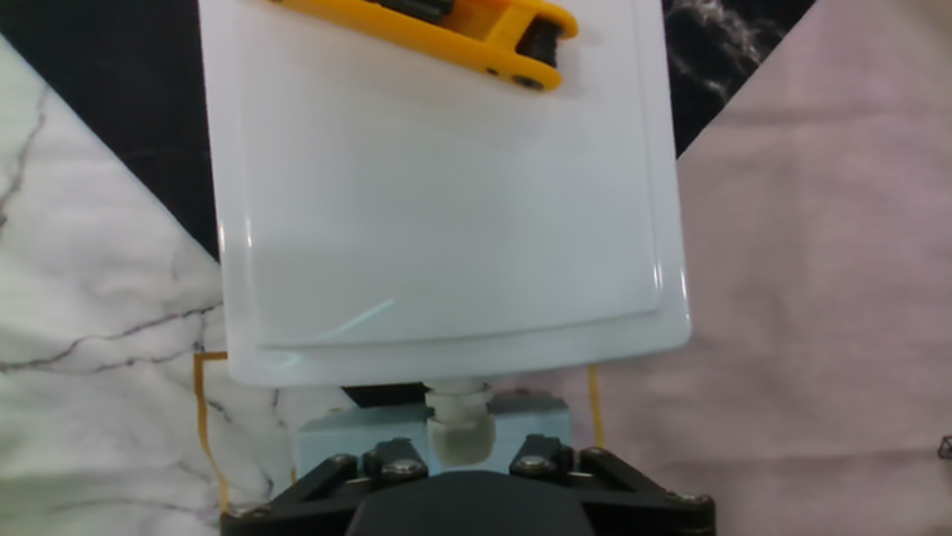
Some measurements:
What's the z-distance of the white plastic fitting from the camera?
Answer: 27.0 cm
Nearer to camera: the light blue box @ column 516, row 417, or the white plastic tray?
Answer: the white plastic tray
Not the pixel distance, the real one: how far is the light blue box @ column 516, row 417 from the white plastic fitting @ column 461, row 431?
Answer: 10.2 cm
